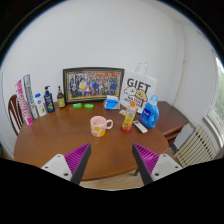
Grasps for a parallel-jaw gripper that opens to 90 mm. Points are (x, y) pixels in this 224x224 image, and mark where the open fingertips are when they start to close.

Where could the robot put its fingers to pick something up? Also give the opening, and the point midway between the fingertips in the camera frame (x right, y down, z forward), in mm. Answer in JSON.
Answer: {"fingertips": [[127, 105], [138, 108]], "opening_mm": 68, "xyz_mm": [121, -29, 516]}

